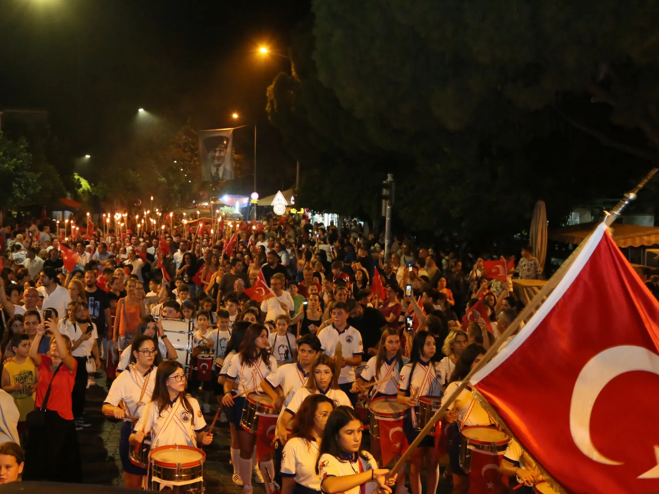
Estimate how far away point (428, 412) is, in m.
6.730
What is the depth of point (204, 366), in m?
9.797
